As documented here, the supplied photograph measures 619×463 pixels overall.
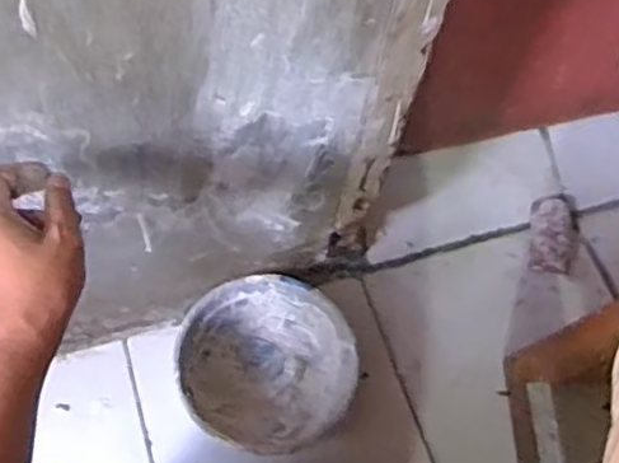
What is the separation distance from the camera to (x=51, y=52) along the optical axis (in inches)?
17.73

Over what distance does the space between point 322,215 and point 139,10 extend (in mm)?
394

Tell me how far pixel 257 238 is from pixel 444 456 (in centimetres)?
34.3

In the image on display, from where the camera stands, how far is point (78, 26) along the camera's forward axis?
0.440m

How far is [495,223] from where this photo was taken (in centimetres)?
98.7

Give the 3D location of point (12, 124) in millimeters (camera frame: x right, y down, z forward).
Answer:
(-203, -73, 497)

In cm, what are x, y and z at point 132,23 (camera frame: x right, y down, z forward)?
(-10.9, -12.8, 45.3)

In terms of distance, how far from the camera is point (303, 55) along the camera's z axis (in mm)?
539

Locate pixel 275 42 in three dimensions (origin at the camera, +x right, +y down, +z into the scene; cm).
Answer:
(-2.4, -13.0, 51.5)

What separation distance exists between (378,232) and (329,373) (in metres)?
0.204

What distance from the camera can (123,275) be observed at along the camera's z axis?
81.5 centimetres

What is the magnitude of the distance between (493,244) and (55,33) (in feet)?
2.258

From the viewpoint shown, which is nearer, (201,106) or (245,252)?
(201,106)

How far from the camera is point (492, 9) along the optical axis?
0.778 metres

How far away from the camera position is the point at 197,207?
0.692 m

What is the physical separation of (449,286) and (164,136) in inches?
20.47

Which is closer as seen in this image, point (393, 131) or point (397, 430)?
point (393, 131)

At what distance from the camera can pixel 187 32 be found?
47.3 cm

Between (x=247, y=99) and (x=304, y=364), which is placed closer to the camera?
(x=247, y=99)

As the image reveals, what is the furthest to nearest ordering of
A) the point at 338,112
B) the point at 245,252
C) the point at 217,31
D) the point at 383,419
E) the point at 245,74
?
the point at 383,419 > the point at 245,252 > the point at 338,112 > the point at 245,74 > the point at 217,31

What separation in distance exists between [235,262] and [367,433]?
268mm

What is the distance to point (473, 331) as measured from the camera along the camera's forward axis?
0.952 m

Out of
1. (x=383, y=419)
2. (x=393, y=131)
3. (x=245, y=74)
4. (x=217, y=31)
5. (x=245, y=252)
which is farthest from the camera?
(x=383, y=419)
